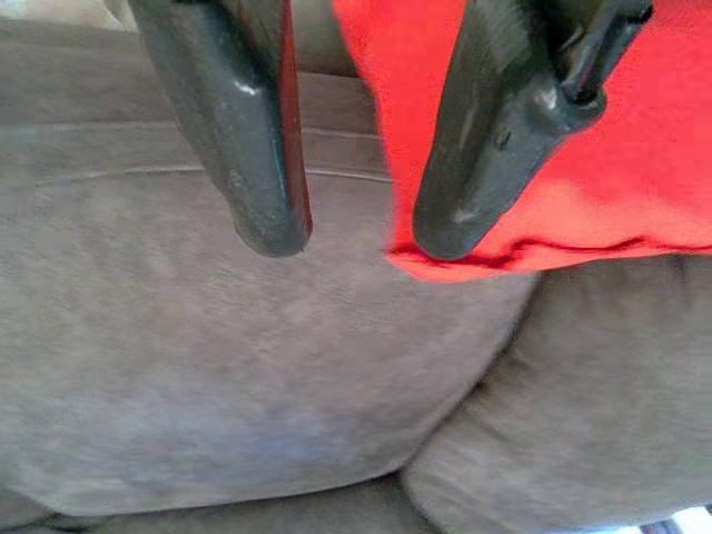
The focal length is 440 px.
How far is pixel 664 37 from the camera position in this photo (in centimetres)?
16.9

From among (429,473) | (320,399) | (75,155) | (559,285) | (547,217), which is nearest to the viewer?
(547,217)

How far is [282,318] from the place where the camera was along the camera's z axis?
0.31 metres

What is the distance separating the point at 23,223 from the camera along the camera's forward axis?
25.6cm

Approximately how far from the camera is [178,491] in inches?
19.24

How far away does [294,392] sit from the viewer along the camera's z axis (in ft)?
1.20

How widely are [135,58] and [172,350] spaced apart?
0.750ft

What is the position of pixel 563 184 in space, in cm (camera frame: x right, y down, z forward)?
(7.2, -2.9, 15.1)

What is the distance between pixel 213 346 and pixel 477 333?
216 millimetres

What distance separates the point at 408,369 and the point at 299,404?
0.10 m

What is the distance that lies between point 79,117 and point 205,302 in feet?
0.47

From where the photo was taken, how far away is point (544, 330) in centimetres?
35.0

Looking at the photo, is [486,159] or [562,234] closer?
[486,159]

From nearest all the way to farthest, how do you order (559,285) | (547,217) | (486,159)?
1. (486,159)
2. (547,217)
3. (559,285)

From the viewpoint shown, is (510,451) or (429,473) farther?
(429,473)

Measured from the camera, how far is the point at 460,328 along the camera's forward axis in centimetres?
36.4

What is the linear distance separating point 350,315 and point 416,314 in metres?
0.05

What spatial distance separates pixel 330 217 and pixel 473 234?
212 mm

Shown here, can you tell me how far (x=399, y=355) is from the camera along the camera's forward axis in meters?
0.37

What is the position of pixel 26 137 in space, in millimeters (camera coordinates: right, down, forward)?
(-203, -80, 265)

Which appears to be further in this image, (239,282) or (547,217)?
(239,282)

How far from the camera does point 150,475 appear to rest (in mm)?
439

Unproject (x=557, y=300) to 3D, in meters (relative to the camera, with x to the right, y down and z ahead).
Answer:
(0.154, 0.026, 0.335)
